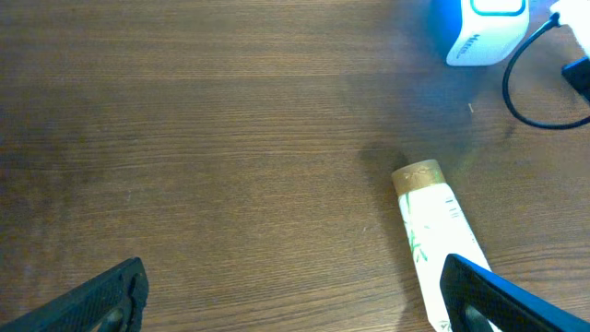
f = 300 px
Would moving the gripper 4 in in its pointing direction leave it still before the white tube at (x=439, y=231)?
yes

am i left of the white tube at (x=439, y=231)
yes

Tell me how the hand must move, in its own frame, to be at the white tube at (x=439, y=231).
right 5.2 in, down 4.0 in, forward 5.8 in

